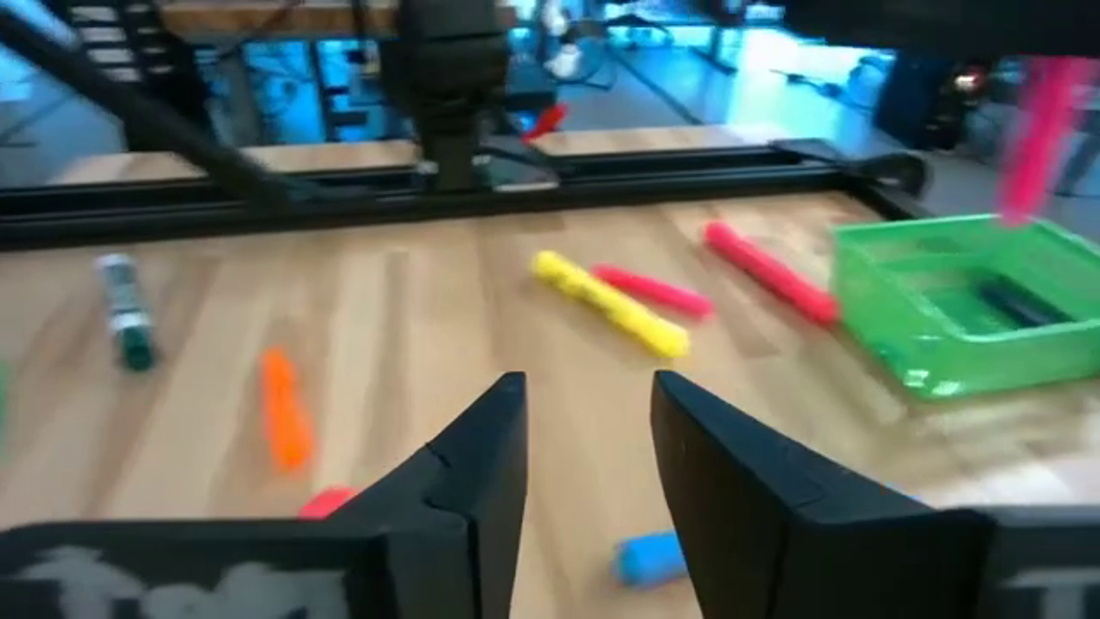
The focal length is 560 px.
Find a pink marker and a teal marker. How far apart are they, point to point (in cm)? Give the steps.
Pink marker: at (636, 284), depth ≈ 38.2 cm
Teal marker: at (131, 325), depth ≈ 32.0 cm
Difference in the image plane ≈ 30.2 cm
Depth difference = 38.2 − 32.0 = 6.2 cm
Straight-line distance = √(difference in the image plane² + depth difference²) = √(30.2² + 6.2²) = 30.8 cm
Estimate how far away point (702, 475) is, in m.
0.081
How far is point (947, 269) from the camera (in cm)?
38.2
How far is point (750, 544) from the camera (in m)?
0.068
